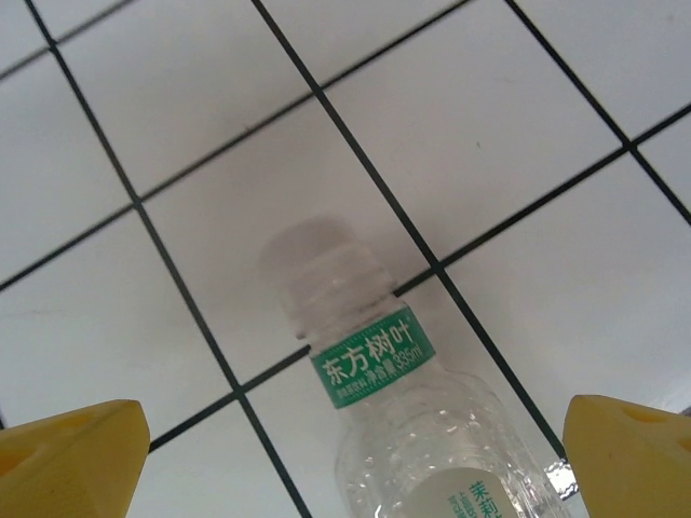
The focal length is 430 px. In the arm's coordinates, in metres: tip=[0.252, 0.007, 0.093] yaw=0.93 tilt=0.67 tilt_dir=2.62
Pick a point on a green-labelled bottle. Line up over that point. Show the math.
Green-labelled bottle: at (400, 421)
Where the gripper would land: (366, 400)
Error right in the image ~ 0.009 m
Error up in the image ~ -0.006 m
Image right, in the arm's axes = (cos(yaw), sin(yaw)) = (cos(0.93), sin(0.93)) = (0.598, 0.802)
Image up, in the arm's axes = (-sin(yaw), cos(yaw)) = (-0.802, 0.598)
Move = error right * image right + error up * image up = 0.009 * (0.598, 0.802) + (-0.006) * (-0.802, 0.598) = (0.010, 0.004) m
Target = tip + move = (0.252, 0.007) + (0.010, 0.004) = (0.262, 0.011) m
Length of the move = sqrt(0.010**2 + 0.004**2) = 0.011 m
Lined up before the move (within 0.02 m)? 0.011 < 0.02, so yes
